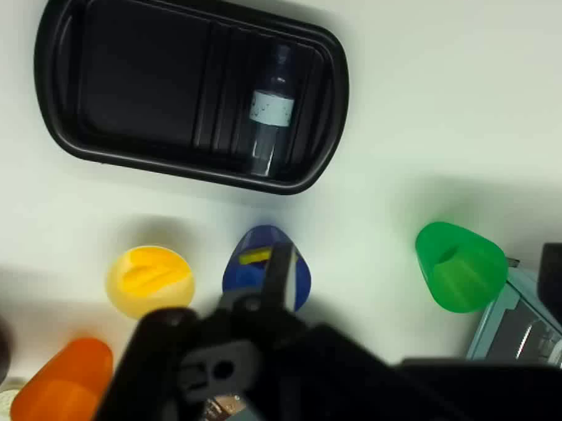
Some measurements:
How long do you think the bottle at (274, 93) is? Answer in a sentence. It measures roughly 4.7 inches.
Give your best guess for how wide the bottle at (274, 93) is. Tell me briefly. 1.4 inches or so.
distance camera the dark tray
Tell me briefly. Around 15.6 inches.
